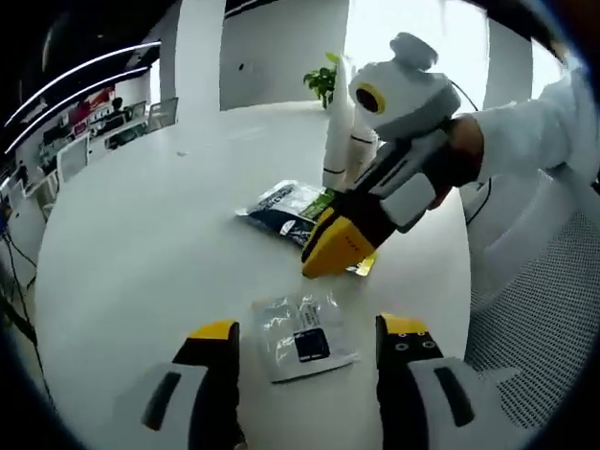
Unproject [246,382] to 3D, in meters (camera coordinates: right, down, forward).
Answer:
(-0.036, 0.102, 0.098)

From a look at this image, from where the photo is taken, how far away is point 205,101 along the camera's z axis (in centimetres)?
225.2

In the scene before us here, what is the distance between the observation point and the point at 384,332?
8.4 centimetres

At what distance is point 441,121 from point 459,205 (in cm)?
26.6

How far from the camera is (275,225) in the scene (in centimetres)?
21.3

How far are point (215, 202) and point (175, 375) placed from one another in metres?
0.229

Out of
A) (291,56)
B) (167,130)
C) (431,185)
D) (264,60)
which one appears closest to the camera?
(431,185)

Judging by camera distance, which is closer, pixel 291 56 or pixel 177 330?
pixel 177 330

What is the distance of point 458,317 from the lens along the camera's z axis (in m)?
0.127

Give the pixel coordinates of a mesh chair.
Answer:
(551, 303)

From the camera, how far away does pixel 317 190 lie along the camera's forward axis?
274 mm

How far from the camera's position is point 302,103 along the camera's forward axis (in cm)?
122.5

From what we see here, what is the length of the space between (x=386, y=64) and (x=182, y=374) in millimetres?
196

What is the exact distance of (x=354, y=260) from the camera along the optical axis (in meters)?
0.118

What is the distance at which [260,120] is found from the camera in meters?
0.692

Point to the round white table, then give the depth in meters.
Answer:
[140,236], 0.194 meters

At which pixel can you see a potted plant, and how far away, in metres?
(322,82), 0.870 metres

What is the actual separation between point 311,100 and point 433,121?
2.772 m

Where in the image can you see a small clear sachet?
(303, 339)

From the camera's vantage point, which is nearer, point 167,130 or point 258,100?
point 167,130

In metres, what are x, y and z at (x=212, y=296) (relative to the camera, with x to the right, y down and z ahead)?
(-0.072, 0.058, 0.147)
